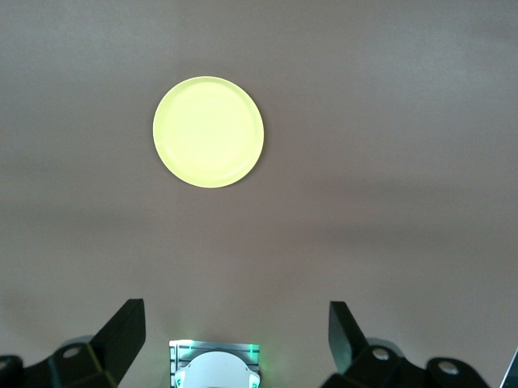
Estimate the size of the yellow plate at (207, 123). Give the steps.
Real size ≈ 18.4 cm
Opposite edges: (208, 77), (208, 187)
Size in pixels = 187 - 77 = 110 px
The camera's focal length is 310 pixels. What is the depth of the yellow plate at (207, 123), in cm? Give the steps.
Distance from the camera = focal length · real size / size in pixels = 310 · 18.4 / 110 = 51.9 cm
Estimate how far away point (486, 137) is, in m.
0.548
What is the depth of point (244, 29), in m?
0.492
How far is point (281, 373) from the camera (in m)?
0.704
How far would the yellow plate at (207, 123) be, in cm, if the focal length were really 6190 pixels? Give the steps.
Distance from the camera = focal length · real size / size in pixels = 6190 · 18.4 / 110 = 1035.4 cm
